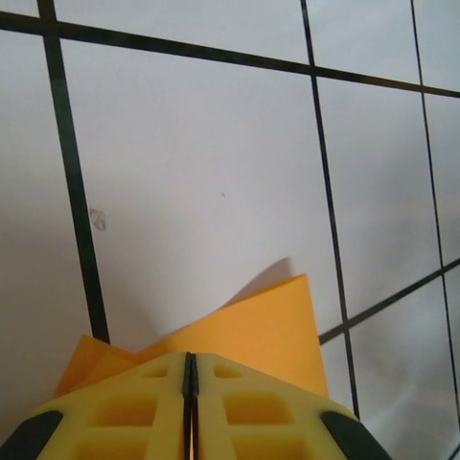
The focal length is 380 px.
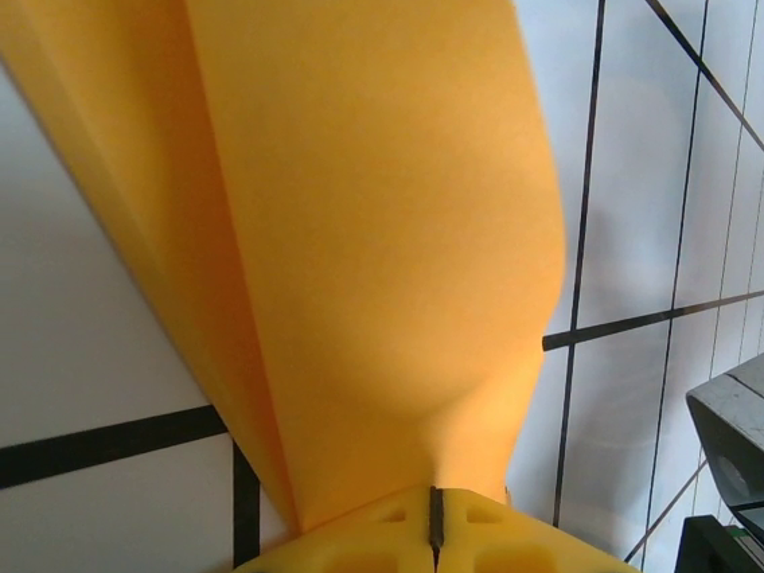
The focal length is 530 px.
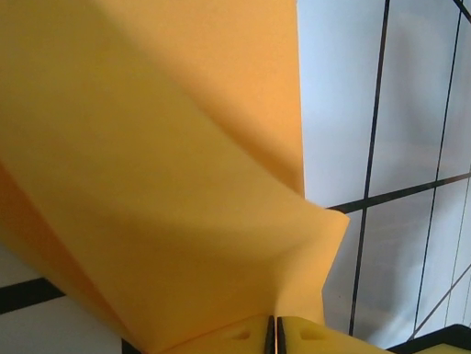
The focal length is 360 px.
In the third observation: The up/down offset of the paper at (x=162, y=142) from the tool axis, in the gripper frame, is 0.05 m up.
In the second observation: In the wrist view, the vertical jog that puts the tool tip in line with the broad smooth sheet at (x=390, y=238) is 0.05 m up.
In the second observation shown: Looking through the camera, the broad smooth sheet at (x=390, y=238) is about 0.08 m away.
